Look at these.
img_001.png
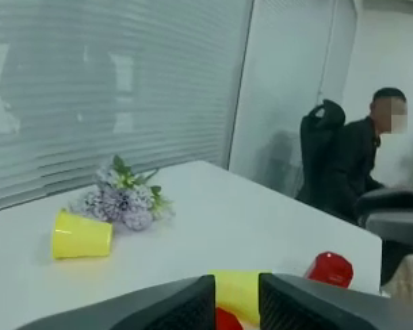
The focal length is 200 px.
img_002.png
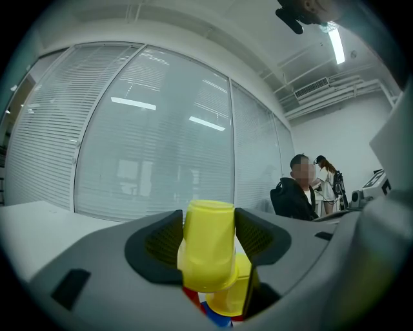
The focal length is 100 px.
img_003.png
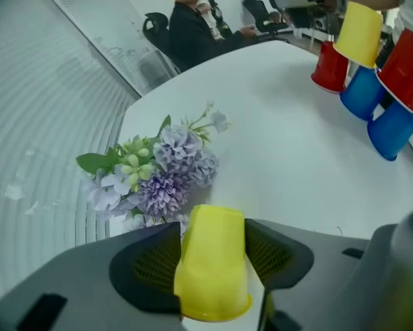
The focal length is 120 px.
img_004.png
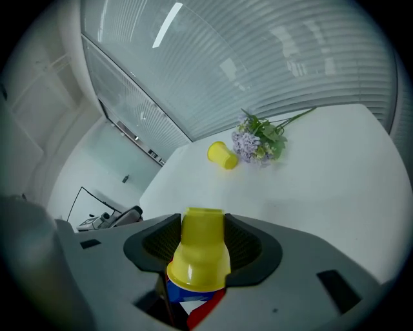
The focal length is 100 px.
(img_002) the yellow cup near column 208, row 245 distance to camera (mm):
68
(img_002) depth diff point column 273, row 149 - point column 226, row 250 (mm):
1238
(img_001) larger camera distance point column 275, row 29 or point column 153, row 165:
point column 275, row 29
